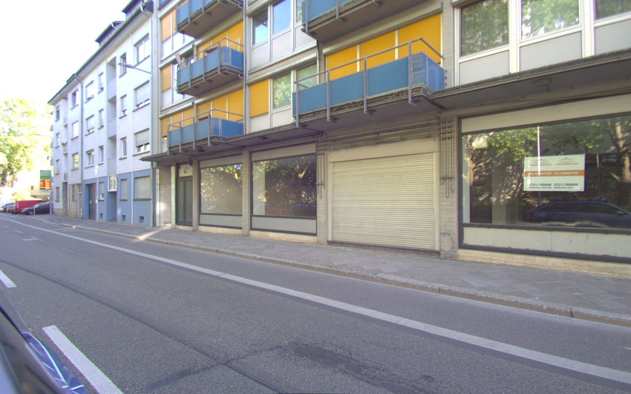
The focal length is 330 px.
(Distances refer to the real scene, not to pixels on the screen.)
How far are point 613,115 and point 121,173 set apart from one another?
2476cm

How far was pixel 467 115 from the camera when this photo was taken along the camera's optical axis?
770 centimetres

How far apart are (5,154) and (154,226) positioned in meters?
79.8

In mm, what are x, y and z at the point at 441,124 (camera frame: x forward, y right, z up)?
(7996, 3189, 1685)

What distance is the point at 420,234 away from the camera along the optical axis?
27.9 ft

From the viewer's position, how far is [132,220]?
21.0 metres

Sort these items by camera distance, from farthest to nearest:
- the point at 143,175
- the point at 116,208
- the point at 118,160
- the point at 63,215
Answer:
the point at 63,215, the point at 116,208, the point at 118,160, the point at 143,175

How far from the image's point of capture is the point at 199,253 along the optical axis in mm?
10286

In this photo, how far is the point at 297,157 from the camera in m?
11.8

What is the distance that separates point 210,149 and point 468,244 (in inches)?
411

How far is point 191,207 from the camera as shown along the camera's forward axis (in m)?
16.3

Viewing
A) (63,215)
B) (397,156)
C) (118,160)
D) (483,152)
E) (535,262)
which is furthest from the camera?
(63,215)

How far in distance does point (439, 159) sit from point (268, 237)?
6.82 m

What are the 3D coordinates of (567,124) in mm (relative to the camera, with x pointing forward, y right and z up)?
(6735, 5278, 1427)

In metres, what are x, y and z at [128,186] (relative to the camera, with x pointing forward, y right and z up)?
(21.62, -12.04, 0.62)

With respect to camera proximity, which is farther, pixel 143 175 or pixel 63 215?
pixel 63 215

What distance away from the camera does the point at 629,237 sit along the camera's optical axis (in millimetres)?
5907

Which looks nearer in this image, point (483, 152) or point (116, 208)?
point (483, 152)

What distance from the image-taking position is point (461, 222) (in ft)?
25.7

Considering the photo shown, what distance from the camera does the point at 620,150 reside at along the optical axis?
34.7 feet

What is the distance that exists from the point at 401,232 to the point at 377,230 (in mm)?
732

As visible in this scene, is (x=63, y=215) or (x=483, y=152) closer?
(x=483, y=152)

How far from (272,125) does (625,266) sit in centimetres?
1028
